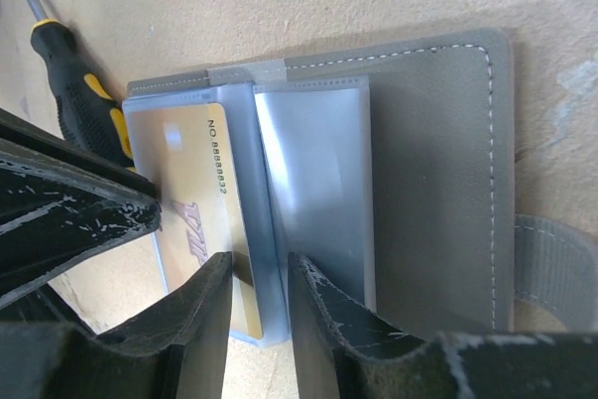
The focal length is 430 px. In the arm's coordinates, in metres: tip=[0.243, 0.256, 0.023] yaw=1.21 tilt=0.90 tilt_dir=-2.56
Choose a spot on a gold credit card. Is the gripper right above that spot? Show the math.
Gold credit card: at (178, 133)
Spot straight below the gripper: (258, 264)
Gap right in the image ≈ -0.033 m
Gap up in the image ≈ 0.042 m
Image right, in the arm's axes = (cos(yaw), sin(yaw)) = (cos(1.21), sin(1.21)) = (0.353, 0.936)
Image up, in the arm's axes = (-sin(yaw), cos(yaw)) = (-0.936, 0.353)
Move = gap right × image right + gap up × image up = -0.033 × (0.353, 0.936) + 0.042 × (-0.936, 0.353) = (-0.051, -0.016) m
Target = tip + move = (0.243, 0.256) + (-0.051, -0.016) = (0.192, 0.240) m
Length of the move = √((-0.051)² + (-0.016)²) = 0.053 m
Lined up (within 0.02 m)? 0.053 ≥ 0.02, so no
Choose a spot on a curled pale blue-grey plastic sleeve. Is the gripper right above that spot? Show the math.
Curled pale blue-grey plastic sleeve: at (312, 110)
Spot straight below the gripper: (258, 264)
Gap right in the image ≈ 0.020 m
Gap up in the image ≈ 0.056 m
Image right, in the arm's axes = (cos(yaw), sin(yaw)) = (cos(1.21), sin(1.21)) = (0.353, 0.936)
Image up, in the arm's axes = (-sin(yaw), cos(yaw)) = (-0.936, 0.353)
Move = gap right × image right + gap up × image up = 0.020 × (0.353, 0.936) + 0.056 × (-0.936, 0.353) = (-0.045, 0.038) m
Target = tip + move = (0.243, 0.256) + (-0.045, 0.038) = (0.198, 0.294) m
Length of the move = √((-0.045)² + 0.038²) = 0.059 m
Lined up (within 0.02 m)? 0.059 ≥ 0.02, so no
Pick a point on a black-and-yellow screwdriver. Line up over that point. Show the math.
Black-and-yellow screwdriver: at (90, 117)
Spot straight below the gripper: (258, 264)
Gap right in the image ≈ -0.091 m
Gap up in the image ≈ 0.042 m
Image right, in the arm's axes = (cos(yaw), sin(yaw)) = (cos(1.21), sin(1.21)) = (0.353, 0.936)
Image up, in the arm's axes = (-sin(yaw), cos(yaw)) = (-0.936, 0.353)
Move = gap right × image right + gap up × image up = -0.091 × (0.353, 0.936) + 0.042 × (-0.936, 0.353) = (-0.071, -0.070) m
Target = tip + move = (0.243, 0.256) + (-0.071, -0.070) = (0.172, 0.186) m
Length of the move = √((-0.071)² + (-0.070)²) = 0.100 m
Lined up before the move (within 0.02 m)? 0.100 ≥ 0.02, so no
